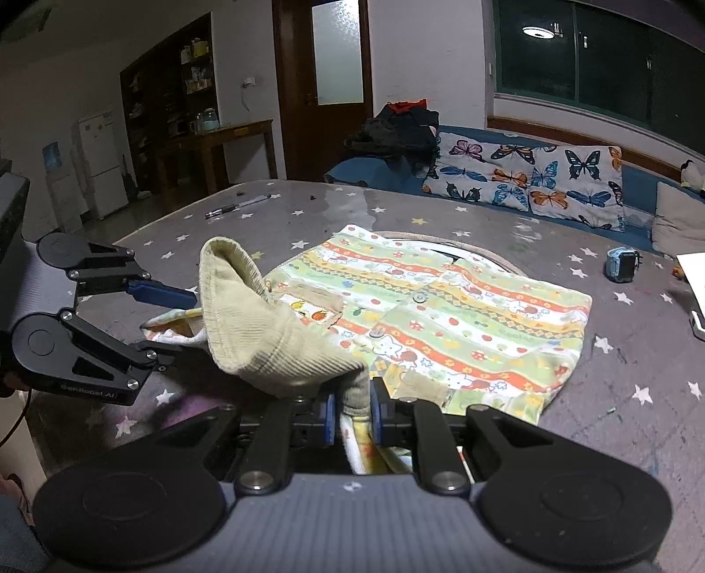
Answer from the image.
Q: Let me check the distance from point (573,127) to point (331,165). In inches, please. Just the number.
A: 77.5
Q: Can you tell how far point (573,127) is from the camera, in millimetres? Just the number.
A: 1705
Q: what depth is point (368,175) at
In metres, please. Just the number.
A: 1.439
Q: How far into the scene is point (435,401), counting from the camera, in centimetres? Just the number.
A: 19.8
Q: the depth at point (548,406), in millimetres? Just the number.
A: 200
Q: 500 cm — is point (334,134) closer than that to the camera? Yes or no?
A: Yes.
